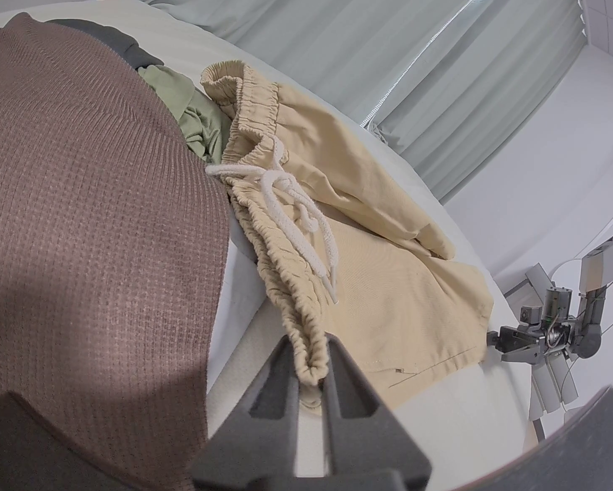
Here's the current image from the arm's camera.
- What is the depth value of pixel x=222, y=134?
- roughly 0.150 meters
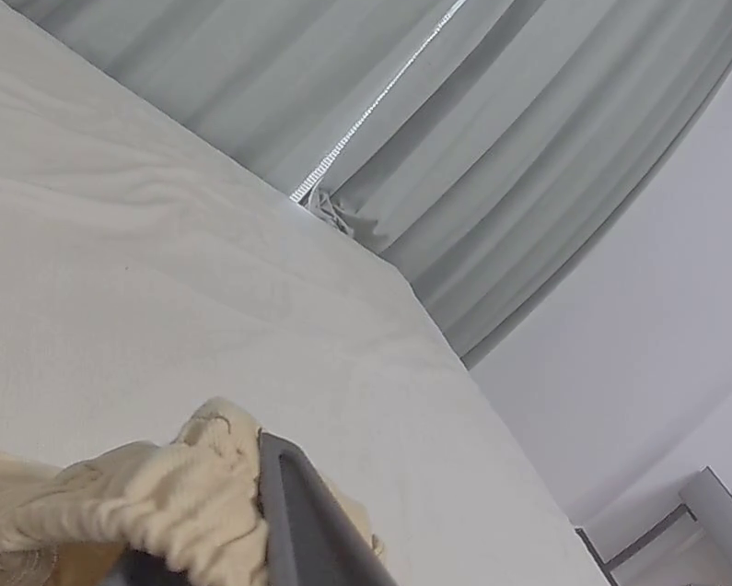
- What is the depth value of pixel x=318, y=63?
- roughly 1.151 meters
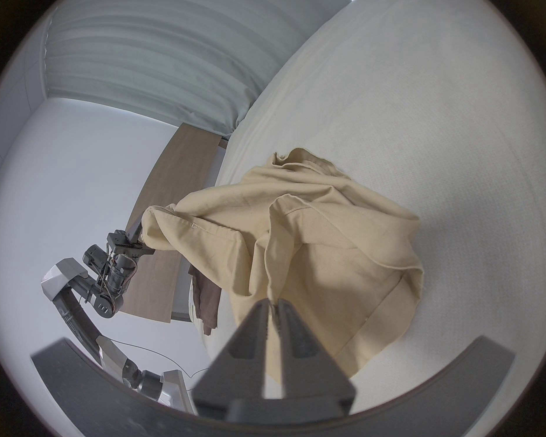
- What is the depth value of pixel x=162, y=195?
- roughly 0.875 meters
